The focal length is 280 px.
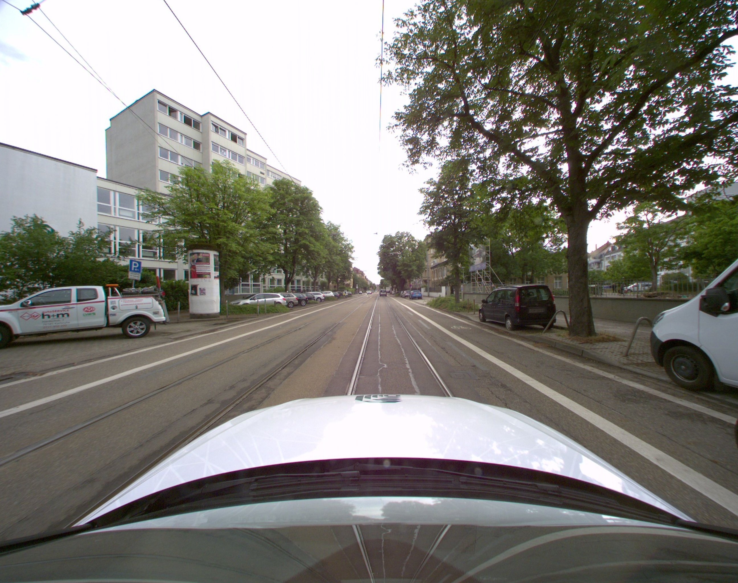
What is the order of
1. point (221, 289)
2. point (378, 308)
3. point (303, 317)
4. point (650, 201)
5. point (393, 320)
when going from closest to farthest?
1. point (650, 201)
2. point (393, 320)
3. point (303, 317)
4. point (221, 289)
5. point (378, 308)

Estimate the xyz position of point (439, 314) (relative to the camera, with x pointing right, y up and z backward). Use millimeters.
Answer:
(4184, -1544, -17613)

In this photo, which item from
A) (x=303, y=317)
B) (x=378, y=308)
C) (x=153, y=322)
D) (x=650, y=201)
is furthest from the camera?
(x=378, y=308)

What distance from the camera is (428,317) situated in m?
15.4

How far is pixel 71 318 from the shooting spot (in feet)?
28.5

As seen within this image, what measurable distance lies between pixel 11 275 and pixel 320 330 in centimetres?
1234

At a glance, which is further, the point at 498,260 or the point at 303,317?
the point at 498,260

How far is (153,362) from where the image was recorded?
6.40 m

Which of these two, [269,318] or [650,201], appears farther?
[269,318]

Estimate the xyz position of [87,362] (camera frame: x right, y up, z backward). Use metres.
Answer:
(-6.95, -1.74, -6.70)

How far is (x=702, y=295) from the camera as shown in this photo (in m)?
4.09

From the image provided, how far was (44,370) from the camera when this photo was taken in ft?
19.7

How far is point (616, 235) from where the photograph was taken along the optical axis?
3953 cm

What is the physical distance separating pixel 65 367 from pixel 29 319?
391 cm

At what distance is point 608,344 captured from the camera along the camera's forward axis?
7.10m

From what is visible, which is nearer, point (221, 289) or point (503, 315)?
point (503, 315)

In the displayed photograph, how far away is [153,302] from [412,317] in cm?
1143

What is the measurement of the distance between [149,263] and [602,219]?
3615cm

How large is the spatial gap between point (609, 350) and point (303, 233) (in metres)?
26.3

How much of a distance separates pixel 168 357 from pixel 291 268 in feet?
88.1

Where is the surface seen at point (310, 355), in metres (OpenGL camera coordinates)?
(-1.53, -1.56, -6.66)

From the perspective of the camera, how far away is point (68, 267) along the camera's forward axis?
1211cm

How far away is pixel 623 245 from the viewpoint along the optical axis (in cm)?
3874
